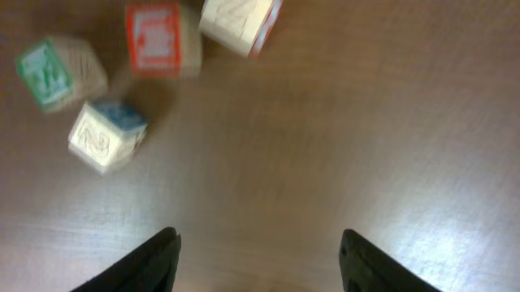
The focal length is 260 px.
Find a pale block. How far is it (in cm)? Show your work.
Pixel: (109, 130)
Opposite edges: (79, 116), (134, 151)
Apparent span = sqrt((134 - 79)^2 + (151 - 116)^2) = 65 px
Actual span: about 4.1 cm
Distance = focal length * actual span / apparent span = 260 * 4.1 / 65 = 16.4 cm
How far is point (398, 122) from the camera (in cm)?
16.2
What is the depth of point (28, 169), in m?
0.217
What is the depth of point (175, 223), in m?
0.210
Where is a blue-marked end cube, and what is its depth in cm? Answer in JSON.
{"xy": [118, 112], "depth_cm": 17.2}
